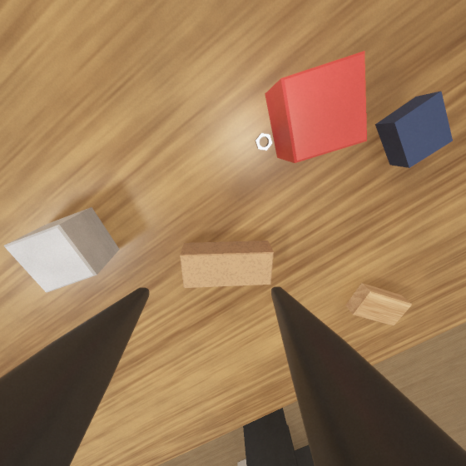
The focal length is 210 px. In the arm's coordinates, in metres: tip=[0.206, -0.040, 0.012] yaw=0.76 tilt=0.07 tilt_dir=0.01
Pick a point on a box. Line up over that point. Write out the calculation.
Box: at (226, 264)
Spot straight below the gripper: (212, 238)
Gap right in the picture: about 0.010 m
Gap up in the picture: about -0.011 m
Picture right, in the arm's axes = (cos(yaw), sin(yaw)) = (cos(0.76), sin(0.76)) = (0.725, 0.689)
Picture up, in the arm's axes = (-sin(yaw), cos(yaw)) = (-0.689, 0.725)
Move = gap right * picture right + gap up * picture up = 0.010 * (0.725, 0.689) + (-0.011) * (-0.689, 0.725) = (0.015, -0.001) m
New position = tip + move = (0.206, -0.040) + (0.015, -0.001) = (0.221, -0.041) m
Length of the move = sqrt(0.015^2 + (-0.001)^2) = 0.015 m
Lined up already (within 0.02 m)? 0.015 < 0.02, so yes
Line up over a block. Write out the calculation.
Block: at (65, 250)
Spot straight below the gripper: (212, 238)
Gap right in the picture: about -0.088 m
Gap up in the picture: about 0.012 m, ignoring height (the point only appears below the landing spot because of the viewpoint)
Picture right, in the arm's axes = (cos(yaw), sin(yaw)) = (cos(0.76), sin(0.76)) = (0.725, 0.689)
Picture up, in the arm's axes = (-sin(yaw), cos(yaw)) = (-0.689, 0.725)
Move = gap right * picture right + gap up * picture up = -0.088 * (0.725, 0.689) + 0.012 * (-0.689, 0.725) = (-0.072, -0.052) m
New position = tip + move = (0.206, -0.040) + (-0.072, -0.052) = (0.134, -0.092) m
Length of the move = sqrt((-0.072)^2 + (-0.052)^2) = 0.089 m
Lined up already (within 0.02 m)? 0.089 >= 0.02, so no
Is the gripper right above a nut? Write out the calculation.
Nut: at (268, 140)
Spot straight below the gripper: (212, 238)
Gap right in the picture: about 0.040 m
Gap up in the picture: about 0.074 m
Picture right, in the arm's axes = (cos(yaw), sin(yaw)) = (cos(0.76), sin(0.76)) = (0.725, 0.689)
Picture up, in the arm's axes = (-sin(yaw), cos(yaw)) = (-0.689, 0.725)
Move = gap right * picture right + gap up * picture up = 0.040 * (0.725, 0.689) + 0.074 * (-0.689, 0.725) = (-0.022, 0.081) m
New position = tip + move = (0.206, -0.040) + (-0.022, 0.081) = (0.184, 0.041) m
Length of the move = sqrt((-0.022)^2 + 0.081^2) = 0.084 m
Lined up (within 0.02 m)? 0.084 >= 0.02, so no
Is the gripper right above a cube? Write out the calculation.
Cube: at (319, 109)
Spot straight below the gripper: (212, 238)
Gap right in the picture: about 0.056 m
Gap up in the picture: about 0.088 m
Picture right, in the arm's axes = (cos(yaw), sin(yaw)) = (cos(0.76), sin(0.76)) = (0.725, 0.689)
Picture up, in the arm's axes = (-sin(yaw), cos(yaw)) = (-0.689, 0.725)
Move = gap right * picture right + gap up * picture up = 0.056 * (0.725, 0.689) + 0.088 * (-0.689, 0.725) = (-0.020, 0.102) m
New position = tip + move = (0.206, -0.040) + (-0.020, 0.102) = (0.186, 0.062) m
Length of the move = sqrt((-0.020)^2 + 0.102^2) = 0.104 m
Lined up (within 0.02 m)? 0.104 >= 0.02, so no
